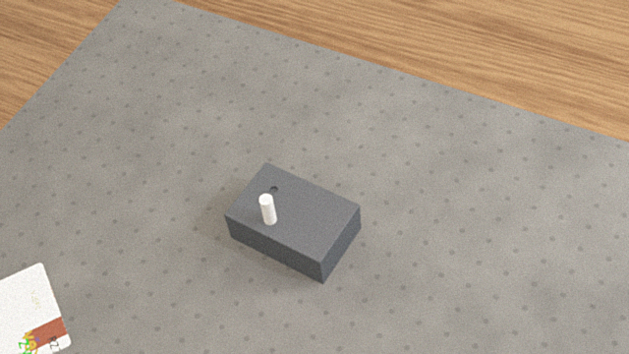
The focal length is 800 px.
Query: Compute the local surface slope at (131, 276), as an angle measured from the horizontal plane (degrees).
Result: approx. 0 degrees
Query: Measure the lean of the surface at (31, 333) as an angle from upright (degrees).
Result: approx. 90 degrees
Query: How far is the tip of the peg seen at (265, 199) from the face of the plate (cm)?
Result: approx. 3 cm
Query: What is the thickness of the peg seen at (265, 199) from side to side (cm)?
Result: approx. 1 cm
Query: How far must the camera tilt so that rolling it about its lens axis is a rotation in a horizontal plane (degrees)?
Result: approx. 36 degrees
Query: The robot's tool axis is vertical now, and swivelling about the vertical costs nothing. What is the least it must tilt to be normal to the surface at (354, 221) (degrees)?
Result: approx. 89 degrees
